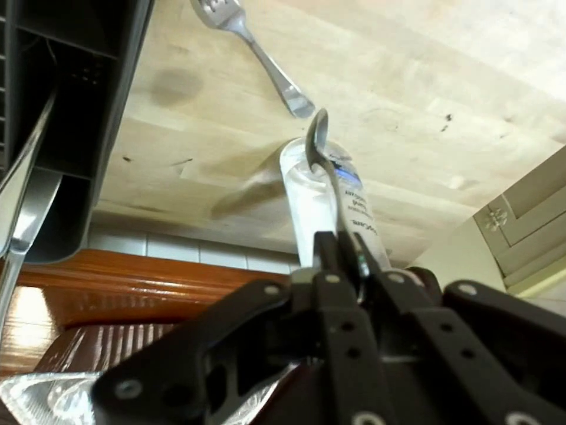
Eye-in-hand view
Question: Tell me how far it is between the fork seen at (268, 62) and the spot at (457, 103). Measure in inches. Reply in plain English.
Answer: distance from the fork seen at (268, 62) to the spot at (457, 103) is roughly 9in

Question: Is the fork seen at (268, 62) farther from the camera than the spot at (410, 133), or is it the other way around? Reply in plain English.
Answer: Of the fork seen at (268, 62) and the spot at (410, 133), the one with the larger depth is the spot at (410, 133).

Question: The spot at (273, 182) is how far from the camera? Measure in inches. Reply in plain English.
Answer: From the lens, the spot at (273, 182) is about 21in away.

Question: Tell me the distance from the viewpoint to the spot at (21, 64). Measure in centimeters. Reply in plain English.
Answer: In this image, the depth of the spot at (21, 64) is roughly 21cm.

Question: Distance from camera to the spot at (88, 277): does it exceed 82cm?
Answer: No

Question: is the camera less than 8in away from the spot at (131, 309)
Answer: No

